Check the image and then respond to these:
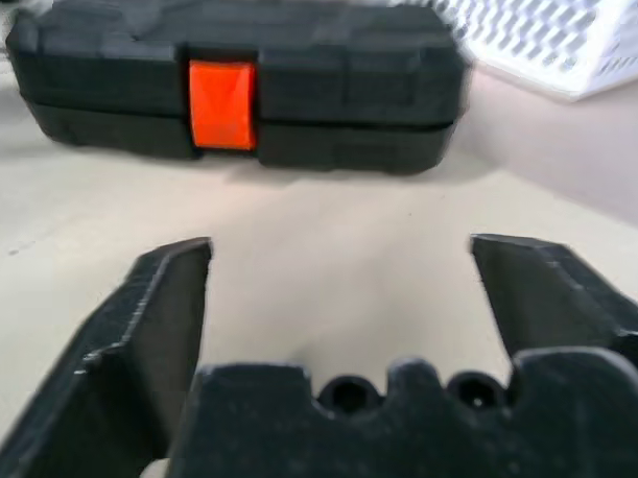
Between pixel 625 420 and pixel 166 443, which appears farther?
pixel 166 443

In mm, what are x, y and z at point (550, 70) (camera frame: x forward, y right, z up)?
(295, 166, 121)

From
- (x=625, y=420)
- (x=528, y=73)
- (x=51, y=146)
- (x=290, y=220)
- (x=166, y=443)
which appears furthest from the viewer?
(x=528, y=73)

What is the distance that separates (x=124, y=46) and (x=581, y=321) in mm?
204

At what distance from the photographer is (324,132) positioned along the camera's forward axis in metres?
0.194

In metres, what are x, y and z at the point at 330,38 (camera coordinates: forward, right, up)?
(0.190, 0.005, 0.093)

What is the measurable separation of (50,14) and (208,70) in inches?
4.00

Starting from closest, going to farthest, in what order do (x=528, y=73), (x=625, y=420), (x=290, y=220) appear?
(x=625, y=420) < (x=290, y=220) < (x=528, y=73)

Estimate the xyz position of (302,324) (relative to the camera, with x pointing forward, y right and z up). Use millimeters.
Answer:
(139, -6, -28)

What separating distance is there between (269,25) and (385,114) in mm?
77

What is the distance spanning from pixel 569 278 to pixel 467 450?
4.0 centimetres

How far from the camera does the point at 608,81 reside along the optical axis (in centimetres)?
31.7

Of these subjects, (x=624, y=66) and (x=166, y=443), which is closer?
(x=166, y=443)

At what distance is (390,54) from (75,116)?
0.156 metres

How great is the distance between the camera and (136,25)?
0.200 metres

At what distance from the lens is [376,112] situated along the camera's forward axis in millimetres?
189

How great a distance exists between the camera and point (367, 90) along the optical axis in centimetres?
18.4

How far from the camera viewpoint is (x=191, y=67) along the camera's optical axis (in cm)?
18.3

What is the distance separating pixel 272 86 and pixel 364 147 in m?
0.052

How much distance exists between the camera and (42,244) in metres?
0.158

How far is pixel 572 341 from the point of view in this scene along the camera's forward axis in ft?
0.215

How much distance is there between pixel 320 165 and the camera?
20.8cm
